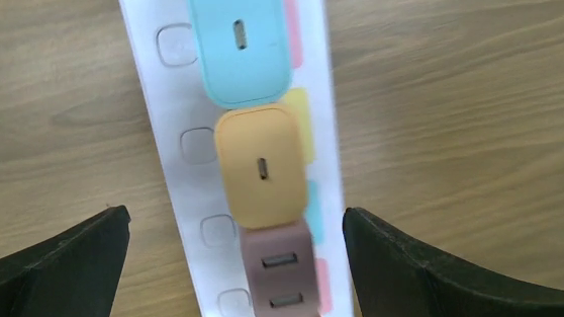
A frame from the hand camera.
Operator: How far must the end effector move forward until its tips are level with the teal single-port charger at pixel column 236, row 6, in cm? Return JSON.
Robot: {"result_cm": 2.6}
